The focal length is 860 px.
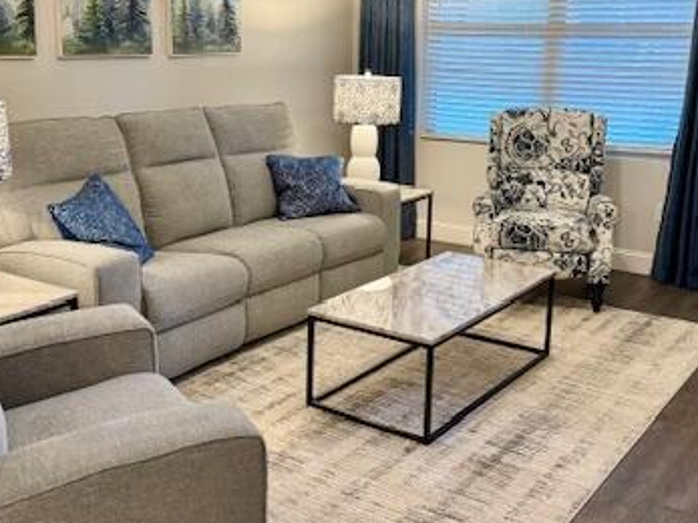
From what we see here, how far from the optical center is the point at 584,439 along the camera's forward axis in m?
3.18

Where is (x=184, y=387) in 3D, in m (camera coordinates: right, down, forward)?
(-0.67, 0.51, 3.52)

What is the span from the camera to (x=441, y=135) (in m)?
5.89

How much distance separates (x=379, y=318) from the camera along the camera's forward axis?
3196 millimetres

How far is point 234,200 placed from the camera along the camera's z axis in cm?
438

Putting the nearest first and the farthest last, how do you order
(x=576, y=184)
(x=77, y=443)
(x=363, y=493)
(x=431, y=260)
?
(x=77, y=443)
(x=363, y=493)
(x=431, y=260)
(x=576, y=184)

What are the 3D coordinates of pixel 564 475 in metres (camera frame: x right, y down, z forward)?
(0.71, 0.71, 2.92)

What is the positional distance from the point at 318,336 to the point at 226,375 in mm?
588

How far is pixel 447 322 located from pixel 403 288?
1.48 feet

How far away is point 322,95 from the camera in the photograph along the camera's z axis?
5781 mm

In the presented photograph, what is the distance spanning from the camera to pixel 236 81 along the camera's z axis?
5.01m

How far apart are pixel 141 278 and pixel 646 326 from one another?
2527mm

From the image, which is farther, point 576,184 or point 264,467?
point 576,184

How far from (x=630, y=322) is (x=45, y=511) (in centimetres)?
347

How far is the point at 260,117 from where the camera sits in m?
4.71

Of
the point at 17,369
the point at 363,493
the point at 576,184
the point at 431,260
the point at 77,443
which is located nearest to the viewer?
the point at 77,443

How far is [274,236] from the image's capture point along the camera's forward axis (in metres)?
4.06

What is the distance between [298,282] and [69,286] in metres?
1.25

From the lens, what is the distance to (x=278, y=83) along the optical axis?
5.36 meters

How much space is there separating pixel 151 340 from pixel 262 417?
87 cm

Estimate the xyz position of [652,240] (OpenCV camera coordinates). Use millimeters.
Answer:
(1824, -131, 5248)

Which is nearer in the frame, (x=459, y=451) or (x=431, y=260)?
(x=459, y=451)

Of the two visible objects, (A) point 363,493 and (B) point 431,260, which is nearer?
(A) point 363,493
